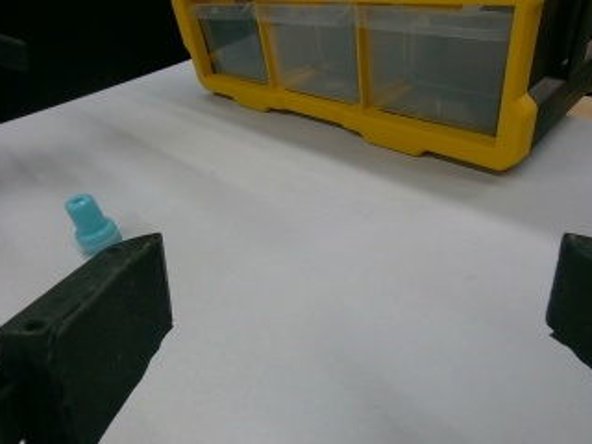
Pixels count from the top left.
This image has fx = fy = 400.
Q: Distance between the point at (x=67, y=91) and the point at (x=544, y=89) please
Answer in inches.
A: Around 32.5 in
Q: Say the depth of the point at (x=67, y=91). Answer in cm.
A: Around 79.7 cm
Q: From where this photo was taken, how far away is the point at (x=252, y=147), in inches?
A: Around 14.6 in
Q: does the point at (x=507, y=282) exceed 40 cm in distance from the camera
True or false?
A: False
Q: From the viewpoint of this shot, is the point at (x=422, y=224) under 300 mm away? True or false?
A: True
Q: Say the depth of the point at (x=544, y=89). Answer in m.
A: Around 0.254 m
